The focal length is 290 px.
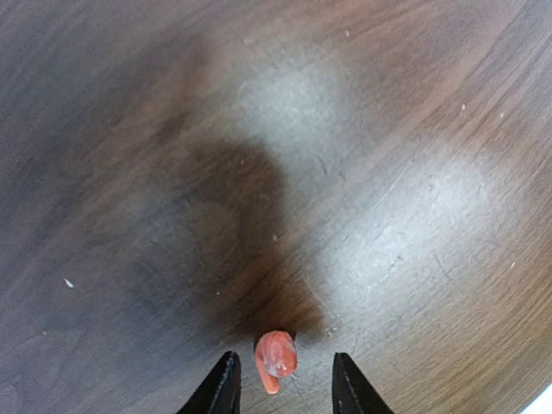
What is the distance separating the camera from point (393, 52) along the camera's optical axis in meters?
0.088

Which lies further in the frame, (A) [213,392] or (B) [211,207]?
(B) [211,207]

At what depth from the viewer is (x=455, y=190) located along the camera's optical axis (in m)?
0.100

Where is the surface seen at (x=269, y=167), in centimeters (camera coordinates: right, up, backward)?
(-0.4, 1.5, -9.3)

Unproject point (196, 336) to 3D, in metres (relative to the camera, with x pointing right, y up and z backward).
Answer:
(-0.034, -0.047, -0.103)

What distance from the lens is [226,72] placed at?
86 millimetres

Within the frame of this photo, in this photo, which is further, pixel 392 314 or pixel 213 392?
pixel 392 314

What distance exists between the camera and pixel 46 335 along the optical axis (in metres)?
0.099

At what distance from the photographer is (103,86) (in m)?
0.082

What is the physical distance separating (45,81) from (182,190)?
0.246ft

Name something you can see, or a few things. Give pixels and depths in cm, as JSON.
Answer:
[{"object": "small red earbud", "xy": [276, 357], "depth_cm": 9.3}, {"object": "dark wooden table", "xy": [388, 172], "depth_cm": 9.6}]

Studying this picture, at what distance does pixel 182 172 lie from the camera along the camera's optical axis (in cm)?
9.1

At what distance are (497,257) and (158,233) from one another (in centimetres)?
14.3

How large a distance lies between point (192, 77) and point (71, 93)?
49mm

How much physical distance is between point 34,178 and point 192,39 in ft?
0.268

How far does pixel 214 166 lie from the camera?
0.300 feet

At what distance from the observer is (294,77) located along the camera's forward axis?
88 millimetres

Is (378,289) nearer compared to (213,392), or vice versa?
(213,392)
